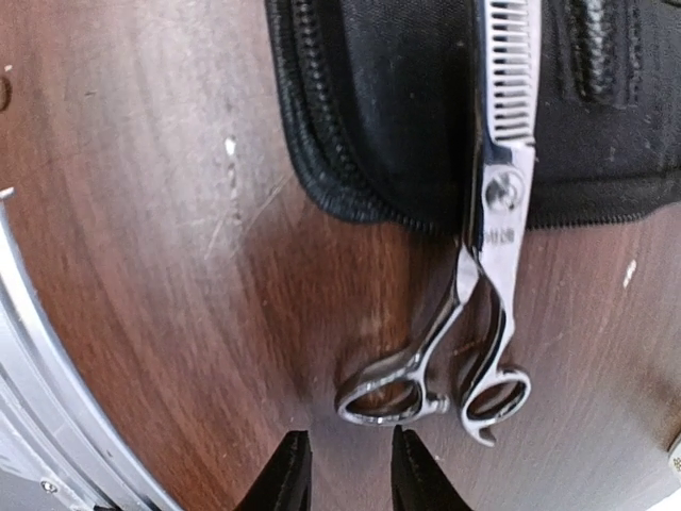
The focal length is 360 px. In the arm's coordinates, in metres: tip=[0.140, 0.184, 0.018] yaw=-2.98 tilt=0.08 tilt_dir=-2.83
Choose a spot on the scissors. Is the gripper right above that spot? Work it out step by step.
Scissors: pixel (509, 23)
Where the gripper would land: (348, 420)
Offset right in the picture ≈ 0.028 m
Offset up in the picture ≈ 0.102 m
Picture right, in the arm's axes = (cos(yaw), sin(yaw)) = (cos(-2.98), sin(-2.98)) = (-0.987, -0.161)
Picture up, in the arm's axes = (-sin(yaw), cos(yaw)) = (0.161, -0.987)
Move = offset right × picture right + offset up × picture up = 0.028 × (-0.987, -0.161) + 0.102 × (0.161, -0.987) = (-0.011, -0.105) m
Target = tip + move = (0.140, 0.184) + (-0.011, -0.105) = (0.129, 0.079) m
Distance to move = √((-0.011)² + (-0.105)²) = 0.106 m
Lined up (within 0.02 m)? 0.106 ≥ 0.02, so no
